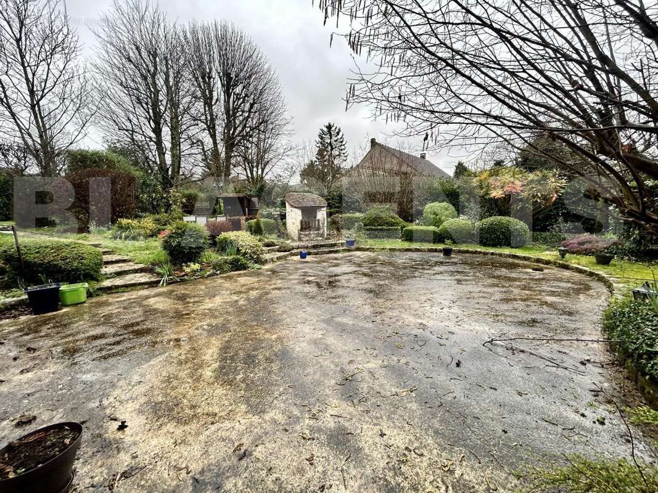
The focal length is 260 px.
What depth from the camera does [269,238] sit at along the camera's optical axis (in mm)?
10859

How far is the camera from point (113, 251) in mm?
7461

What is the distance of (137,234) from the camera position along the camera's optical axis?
9453mm

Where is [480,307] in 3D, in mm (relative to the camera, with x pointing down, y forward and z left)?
(1005, 4250, -2486)

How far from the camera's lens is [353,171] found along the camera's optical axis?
16.0 meters

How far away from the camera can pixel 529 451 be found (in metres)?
1.63

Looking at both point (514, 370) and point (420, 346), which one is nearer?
point (514, 370)

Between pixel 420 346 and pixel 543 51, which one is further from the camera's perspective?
pixel 420 346

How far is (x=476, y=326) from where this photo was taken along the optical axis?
11.6 feet

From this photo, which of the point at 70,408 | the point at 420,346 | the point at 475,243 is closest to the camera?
the point at 70,408

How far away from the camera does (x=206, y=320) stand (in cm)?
387

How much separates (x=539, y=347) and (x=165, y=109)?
14.9 meters

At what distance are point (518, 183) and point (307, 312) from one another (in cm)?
1115

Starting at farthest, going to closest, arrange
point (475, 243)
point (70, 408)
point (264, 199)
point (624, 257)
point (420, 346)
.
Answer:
1. point (264, 199)
2. point (475, 243)
3. point (624, 257)
4. point (420, 346)
5. point (70, 408)

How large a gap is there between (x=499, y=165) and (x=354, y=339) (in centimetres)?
303

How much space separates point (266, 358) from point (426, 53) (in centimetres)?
300

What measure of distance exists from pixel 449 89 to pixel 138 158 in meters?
14.6

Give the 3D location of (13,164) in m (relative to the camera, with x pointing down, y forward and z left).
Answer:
(-3.73, 11.74, 14.29)

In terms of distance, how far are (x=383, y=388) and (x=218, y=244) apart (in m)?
7.57

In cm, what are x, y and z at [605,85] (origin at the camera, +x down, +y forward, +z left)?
(-115, 186, -198)

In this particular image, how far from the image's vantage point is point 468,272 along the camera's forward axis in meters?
6.96

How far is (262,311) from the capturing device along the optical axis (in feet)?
13.8
